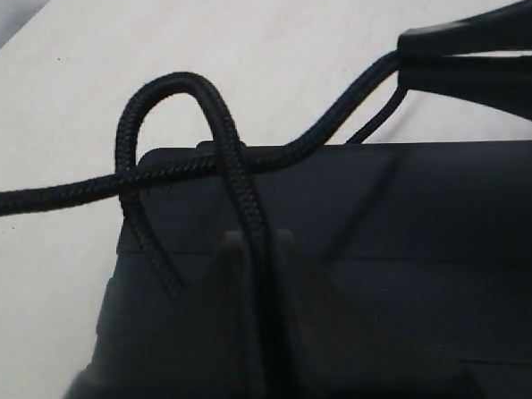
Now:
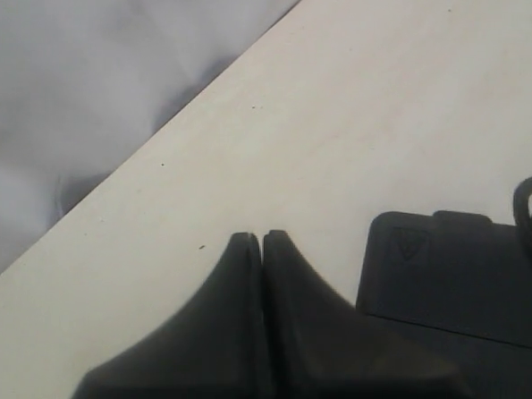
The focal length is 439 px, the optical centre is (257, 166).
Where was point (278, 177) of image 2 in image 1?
[81, 130]
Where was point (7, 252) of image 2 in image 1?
out of view
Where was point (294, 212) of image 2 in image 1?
[96, 164]
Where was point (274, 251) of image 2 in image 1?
on the gripper
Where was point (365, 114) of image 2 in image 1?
[169, 57]
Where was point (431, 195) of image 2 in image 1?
hidden
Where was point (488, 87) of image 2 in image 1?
[279, 21]
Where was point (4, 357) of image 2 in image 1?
out of view
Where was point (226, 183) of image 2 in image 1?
[26, 143]
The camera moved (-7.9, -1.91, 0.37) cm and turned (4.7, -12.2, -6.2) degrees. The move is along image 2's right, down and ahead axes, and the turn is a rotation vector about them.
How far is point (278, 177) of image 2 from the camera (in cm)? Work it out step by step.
Match in image 1: (81, 130)
Lens distortion: small
With the camera's turn undone = (81, 130) rotated by (-4.7, 12.2, 6.2) degrees = (185, 154)
Disparity in x = 185 - 278 = -93 px
Pixels from centre = 185 - 257 = -72 px
Depth = (focal length × move right - pixels from centre × move ahead) / disparity = (439 × (-7.9) - (-72) × 0.37) / (-93) = (-3468.1 - (-26.64)) / (-93) = -3441.46 / (-93) = 37.0 cm
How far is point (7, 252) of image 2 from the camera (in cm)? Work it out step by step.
Match in image 1: out of view, so can't triangulate
Estimated depth ≈ 42.2 cm
